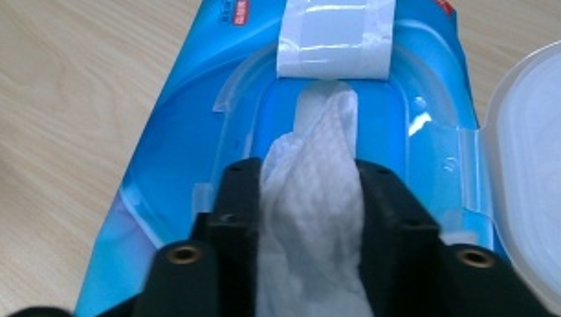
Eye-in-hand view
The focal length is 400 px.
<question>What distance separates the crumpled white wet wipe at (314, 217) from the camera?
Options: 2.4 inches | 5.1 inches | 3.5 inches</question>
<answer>3.5 inches</answer>
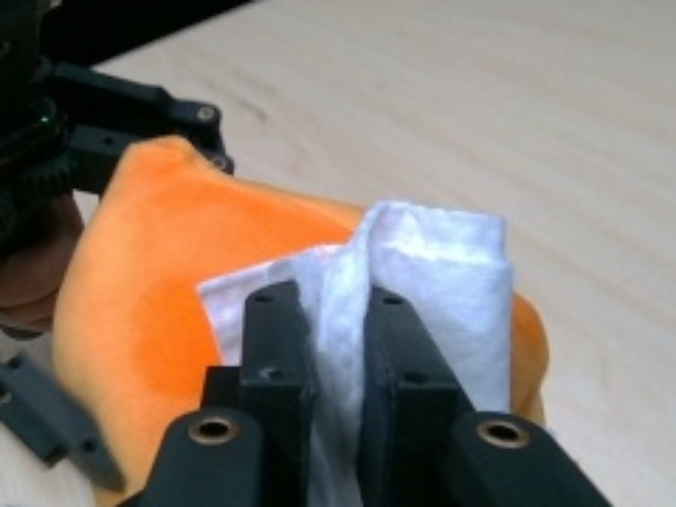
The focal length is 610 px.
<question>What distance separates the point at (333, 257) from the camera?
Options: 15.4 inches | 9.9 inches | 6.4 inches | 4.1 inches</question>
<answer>4.1 inches</answer>
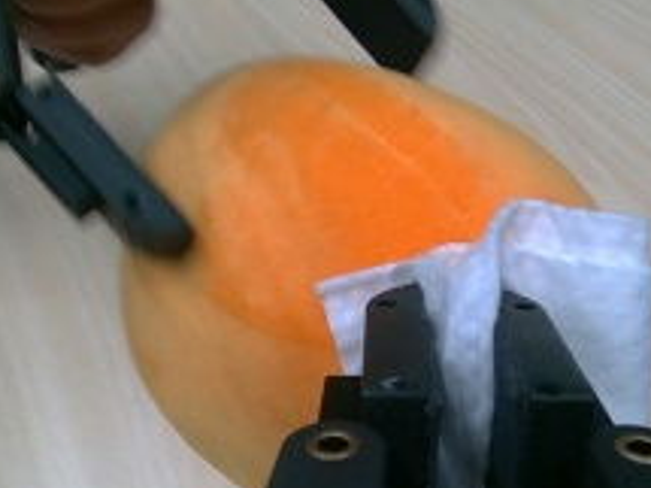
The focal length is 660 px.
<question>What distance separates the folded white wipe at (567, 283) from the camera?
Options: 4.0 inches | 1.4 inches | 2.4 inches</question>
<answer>4.0 inches</answer>
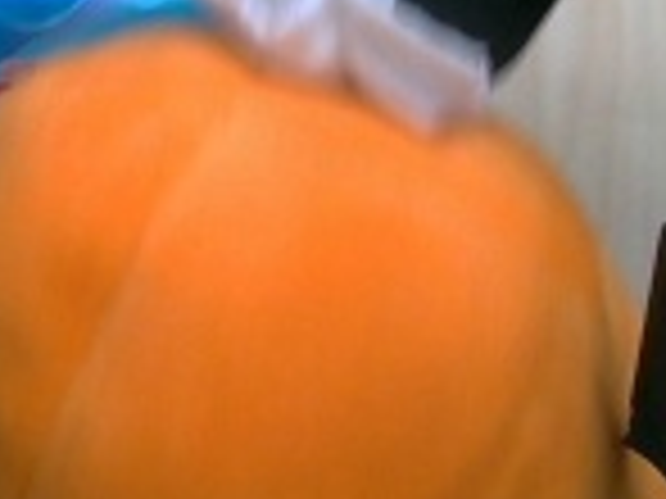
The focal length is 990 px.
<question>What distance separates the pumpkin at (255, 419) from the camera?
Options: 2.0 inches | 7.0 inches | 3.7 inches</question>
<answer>3.7 inches</answer>
